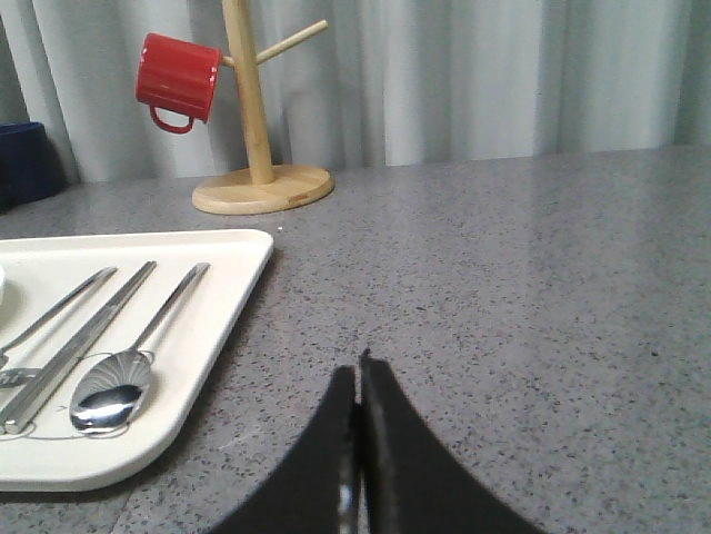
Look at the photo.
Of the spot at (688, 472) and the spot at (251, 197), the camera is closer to the spot at (688, 472).
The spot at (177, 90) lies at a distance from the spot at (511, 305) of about 0.357 m.
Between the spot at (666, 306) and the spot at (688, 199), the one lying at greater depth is the spot at (688, 199).
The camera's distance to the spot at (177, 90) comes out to 0.503 m.
